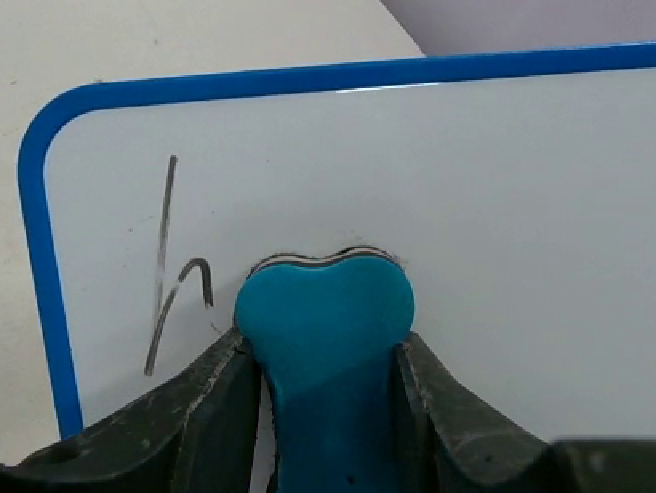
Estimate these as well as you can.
The spot at pixel (530, 10) and the spot at pixel (533, 124) differ in depth, and the closer of them is the spot at pixel (533, 124).
In this photo, of the small blue bone-shaped eraser seen at (325, 412) and the spot at pixel (116, 0), the more distant one is the spot at pixel (116, 0).
The distance between the camera and the spot at pixel (50, 34) comes out to 0.441 metres.
Of the spot at pixel (264, 160) and the spot at pixel (208, 21), nearest the camera position is the spot at pixel (264, 160).
